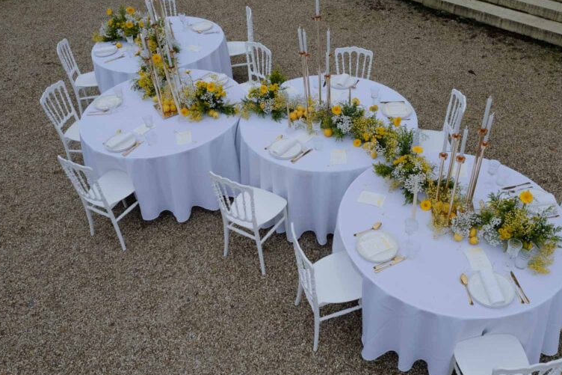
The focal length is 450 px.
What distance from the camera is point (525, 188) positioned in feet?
12.3

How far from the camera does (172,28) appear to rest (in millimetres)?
6868

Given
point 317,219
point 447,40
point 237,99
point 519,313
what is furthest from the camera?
point 447,40

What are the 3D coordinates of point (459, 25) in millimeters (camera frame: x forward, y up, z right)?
(8182, 3025, 3354)

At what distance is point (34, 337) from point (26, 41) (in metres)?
6.93

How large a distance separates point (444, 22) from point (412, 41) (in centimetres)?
108

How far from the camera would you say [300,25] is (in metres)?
8.62

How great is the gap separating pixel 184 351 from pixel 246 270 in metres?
0.93

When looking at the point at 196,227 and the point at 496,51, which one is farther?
the point at 496,51

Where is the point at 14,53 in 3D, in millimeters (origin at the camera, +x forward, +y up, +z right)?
(8570, 2489, -4925)

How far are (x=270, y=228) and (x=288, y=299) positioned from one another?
905mm

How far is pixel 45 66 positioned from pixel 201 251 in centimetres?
550

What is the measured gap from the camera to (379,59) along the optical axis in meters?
7.45

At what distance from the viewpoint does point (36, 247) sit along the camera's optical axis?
4.91m

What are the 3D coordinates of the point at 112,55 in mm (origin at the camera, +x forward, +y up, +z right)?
(6272, 1821, -2305)

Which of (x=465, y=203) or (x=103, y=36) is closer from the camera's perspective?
(x=465, y=203)

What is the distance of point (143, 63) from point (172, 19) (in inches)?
67.5

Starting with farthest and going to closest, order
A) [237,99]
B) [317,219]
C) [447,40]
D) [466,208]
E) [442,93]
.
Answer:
[447,40] > [442,93] > [237,99] > [317,219] > [466,208]

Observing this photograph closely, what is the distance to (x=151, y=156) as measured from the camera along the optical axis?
14.9 feet

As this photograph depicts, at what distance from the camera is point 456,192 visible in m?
3.57

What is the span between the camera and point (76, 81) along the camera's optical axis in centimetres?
666

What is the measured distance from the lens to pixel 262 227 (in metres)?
4.83

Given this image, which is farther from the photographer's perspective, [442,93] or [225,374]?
[442,93]
